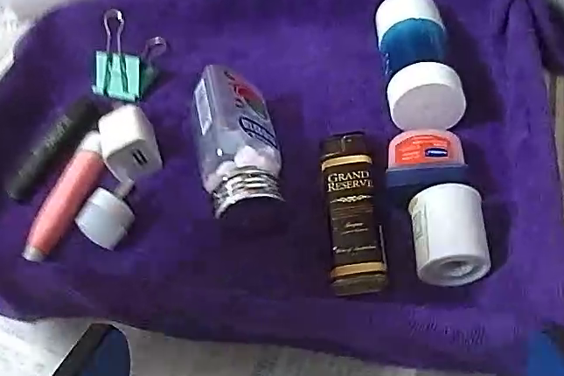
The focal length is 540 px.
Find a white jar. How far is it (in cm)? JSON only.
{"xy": [450, 232], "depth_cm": 19.7}
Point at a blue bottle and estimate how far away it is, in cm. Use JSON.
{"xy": [414, 52], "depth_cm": 24.9}
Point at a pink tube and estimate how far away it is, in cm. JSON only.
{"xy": [65, 201], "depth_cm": 26.5}
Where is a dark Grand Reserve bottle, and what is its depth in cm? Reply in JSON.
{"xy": [356, 215], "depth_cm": 22.9}
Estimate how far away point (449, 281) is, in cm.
20.6
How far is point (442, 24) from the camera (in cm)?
29.1
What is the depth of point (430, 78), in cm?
23.5
